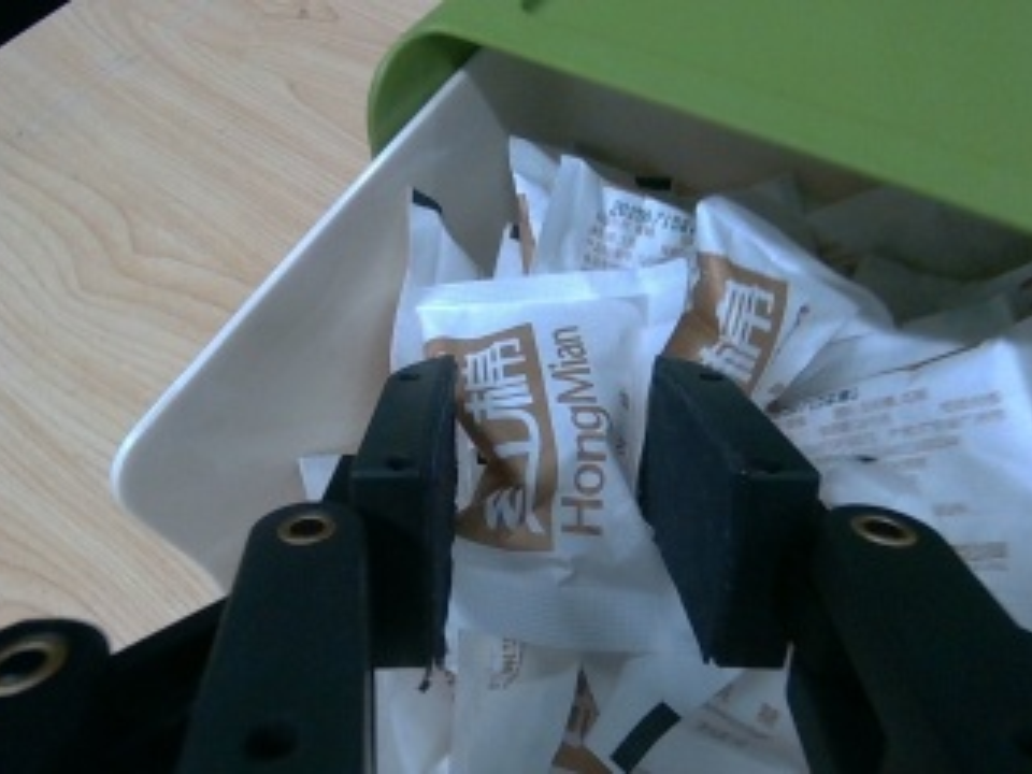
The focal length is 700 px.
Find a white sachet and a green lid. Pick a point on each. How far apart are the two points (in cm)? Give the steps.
White sachet: pixel (553, 337), depth ≈ 11.4 cm
Green lid: pixel (988, 104), depth ≈ 9.9 cm
Gap in the image plane ≈ 6.9 cm
Depth gap = 11.4 − 9.9 = 1.5 cm
Total distance = √(gap in the image plane² + depth gap²) = √(6.9² + 1.5²) = 7.1 cm
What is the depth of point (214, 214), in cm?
29.3
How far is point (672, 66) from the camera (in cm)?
10.8
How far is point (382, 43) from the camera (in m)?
0.34
